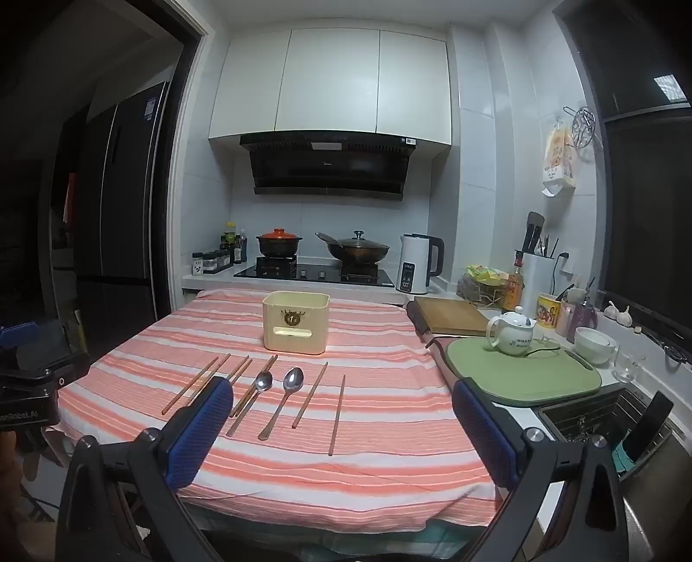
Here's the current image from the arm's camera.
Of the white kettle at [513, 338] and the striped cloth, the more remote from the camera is the white kettle.
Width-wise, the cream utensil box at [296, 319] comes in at 160 mm.
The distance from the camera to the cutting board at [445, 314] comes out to 766 mm.
